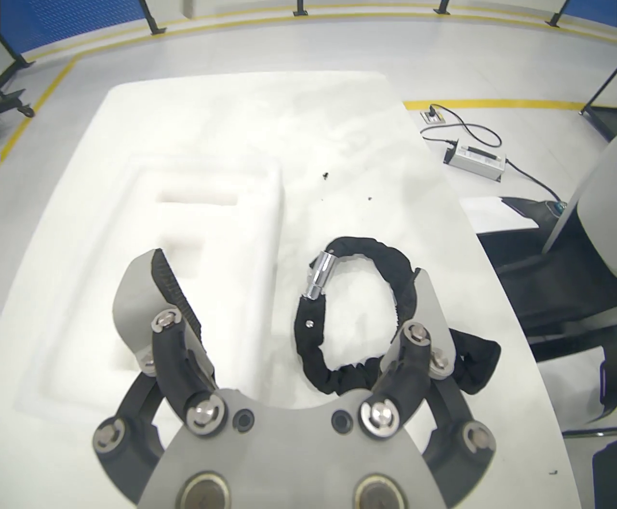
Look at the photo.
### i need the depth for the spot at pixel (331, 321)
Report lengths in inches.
Its depth is about 9.4 in.

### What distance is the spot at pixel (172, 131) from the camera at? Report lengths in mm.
Maybe 392 mm.

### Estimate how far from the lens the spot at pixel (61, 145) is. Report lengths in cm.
Looks like 133.2 cm.

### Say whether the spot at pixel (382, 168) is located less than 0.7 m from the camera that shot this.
Yes

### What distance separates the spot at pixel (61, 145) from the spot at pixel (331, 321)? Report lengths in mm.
Approximately 2021 mm.

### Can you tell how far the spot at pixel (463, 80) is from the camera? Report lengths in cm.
Approximately 153.2 cm.

